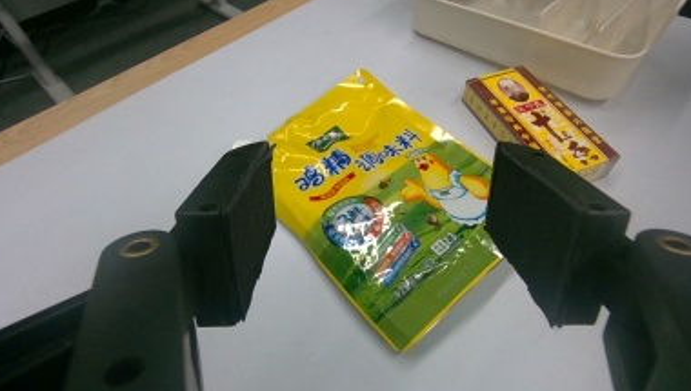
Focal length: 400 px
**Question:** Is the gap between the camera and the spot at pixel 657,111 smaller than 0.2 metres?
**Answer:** nope

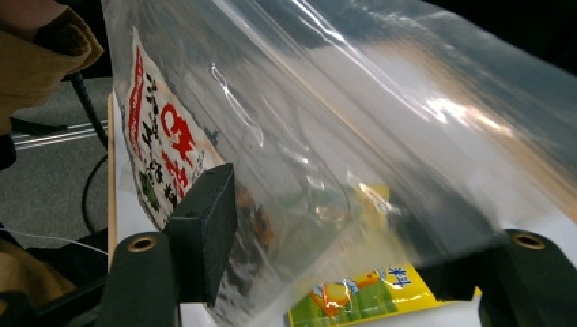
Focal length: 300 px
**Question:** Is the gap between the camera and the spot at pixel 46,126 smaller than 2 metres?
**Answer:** yep

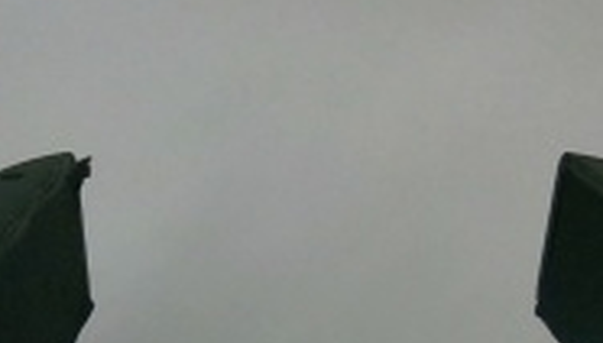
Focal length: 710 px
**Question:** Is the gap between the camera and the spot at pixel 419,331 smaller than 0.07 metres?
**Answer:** nope

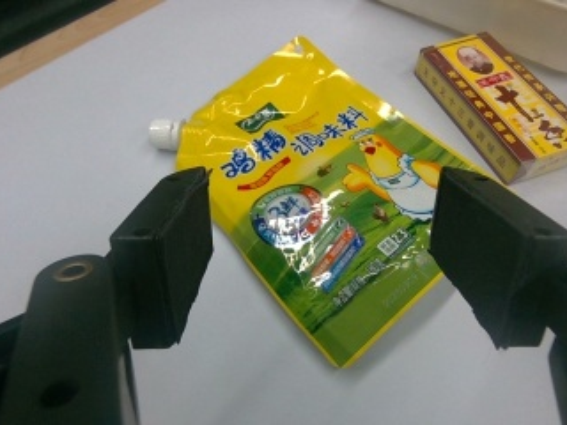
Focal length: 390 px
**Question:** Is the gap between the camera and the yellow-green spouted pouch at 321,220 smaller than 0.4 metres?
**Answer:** yep

